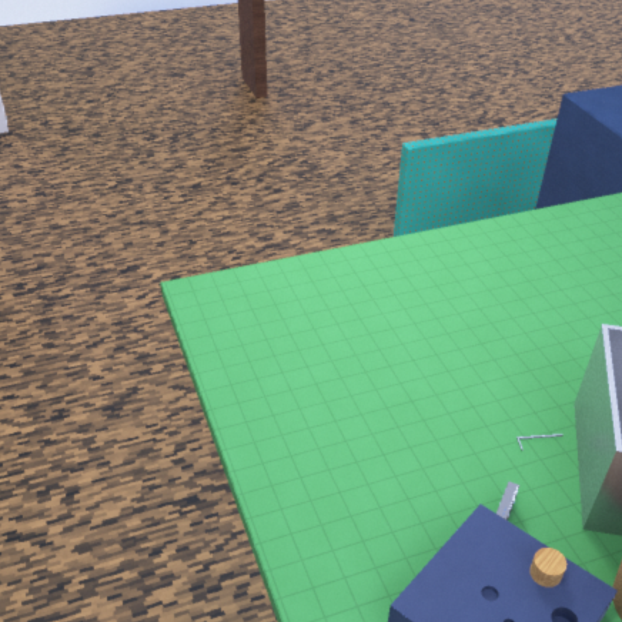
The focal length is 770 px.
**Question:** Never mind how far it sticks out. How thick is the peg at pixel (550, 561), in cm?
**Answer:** 3.3 centimetres

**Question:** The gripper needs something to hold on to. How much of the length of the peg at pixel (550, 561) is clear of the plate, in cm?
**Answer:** 2.2 centimetres

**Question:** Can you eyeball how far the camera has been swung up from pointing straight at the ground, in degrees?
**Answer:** 51 degrees

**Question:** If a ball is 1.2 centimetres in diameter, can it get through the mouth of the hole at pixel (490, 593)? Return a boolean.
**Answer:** true

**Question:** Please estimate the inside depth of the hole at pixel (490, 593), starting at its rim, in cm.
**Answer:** 0.7 centimetres

